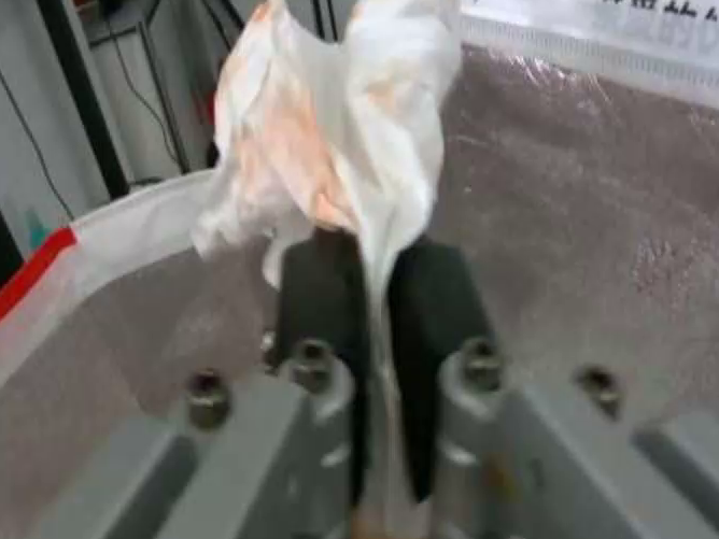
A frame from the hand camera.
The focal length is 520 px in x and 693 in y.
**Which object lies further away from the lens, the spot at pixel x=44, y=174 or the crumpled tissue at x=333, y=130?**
The spot at pixel x=44, y=174

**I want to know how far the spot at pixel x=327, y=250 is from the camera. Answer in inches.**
Roughly 4.7 in

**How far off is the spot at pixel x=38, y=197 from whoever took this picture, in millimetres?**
Roughly 1098 mm

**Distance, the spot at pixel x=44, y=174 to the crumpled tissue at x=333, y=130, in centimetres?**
Roughly 124.0 cm

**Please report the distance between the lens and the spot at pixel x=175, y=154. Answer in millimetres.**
Roughly 1846 mm

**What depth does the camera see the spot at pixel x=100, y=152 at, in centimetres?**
Roughly 132.3 cm

